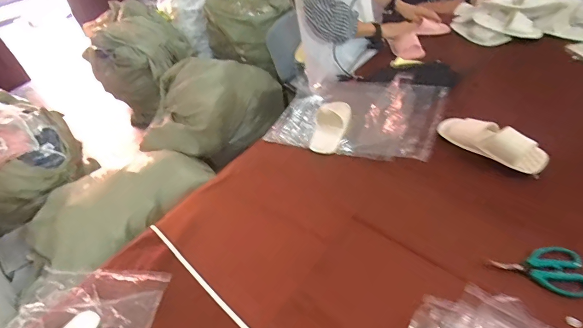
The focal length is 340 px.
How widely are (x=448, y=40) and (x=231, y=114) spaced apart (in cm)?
128.0

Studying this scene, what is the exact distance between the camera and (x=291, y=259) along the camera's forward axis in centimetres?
69.6

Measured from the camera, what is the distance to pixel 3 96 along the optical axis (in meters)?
2.149

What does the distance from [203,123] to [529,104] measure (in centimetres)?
161.9

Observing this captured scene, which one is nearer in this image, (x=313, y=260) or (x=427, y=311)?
(x=427, y=311)

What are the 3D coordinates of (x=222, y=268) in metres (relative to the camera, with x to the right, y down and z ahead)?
(-0.144, 0.217, 0.711)

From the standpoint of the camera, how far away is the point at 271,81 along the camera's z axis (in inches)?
88.74

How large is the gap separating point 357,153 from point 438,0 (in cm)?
165.2

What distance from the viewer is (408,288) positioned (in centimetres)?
63.6

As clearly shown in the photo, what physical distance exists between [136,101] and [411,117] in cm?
211.0

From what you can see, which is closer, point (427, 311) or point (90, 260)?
point (427, 311)

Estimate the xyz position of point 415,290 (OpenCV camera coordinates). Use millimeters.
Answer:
(228, 233, 630)

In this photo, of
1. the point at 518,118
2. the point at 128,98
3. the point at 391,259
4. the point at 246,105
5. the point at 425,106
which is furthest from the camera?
the point at 128,98

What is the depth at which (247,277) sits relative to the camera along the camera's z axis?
2.244ft

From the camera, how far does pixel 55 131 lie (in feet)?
6.491

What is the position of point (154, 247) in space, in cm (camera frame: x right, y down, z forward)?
(-32.0, 19.4, 79.6)

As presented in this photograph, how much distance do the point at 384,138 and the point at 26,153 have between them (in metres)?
1.836

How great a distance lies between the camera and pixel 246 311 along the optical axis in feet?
2.106

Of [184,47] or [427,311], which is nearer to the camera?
[427,311]

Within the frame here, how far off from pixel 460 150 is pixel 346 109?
0.342 metres

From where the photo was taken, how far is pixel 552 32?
49.96 inches

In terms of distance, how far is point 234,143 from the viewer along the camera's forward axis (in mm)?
2133

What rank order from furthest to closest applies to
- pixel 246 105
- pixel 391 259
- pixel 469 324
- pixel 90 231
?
pixel 246 105 → pixel 90 231 → pixel 391 259 → pixel 469 324
